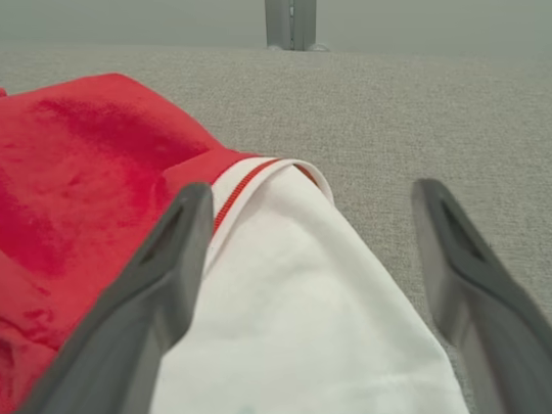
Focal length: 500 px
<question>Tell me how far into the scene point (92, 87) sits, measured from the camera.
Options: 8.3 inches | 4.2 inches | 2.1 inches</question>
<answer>8.3 inches</answer>
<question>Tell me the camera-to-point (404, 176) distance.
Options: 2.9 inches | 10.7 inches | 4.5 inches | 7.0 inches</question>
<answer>10.7 inches</answer>
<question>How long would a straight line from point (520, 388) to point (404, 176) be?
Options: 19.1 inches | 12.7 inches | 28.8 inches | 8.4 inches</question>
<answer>8.4 inches</answer>
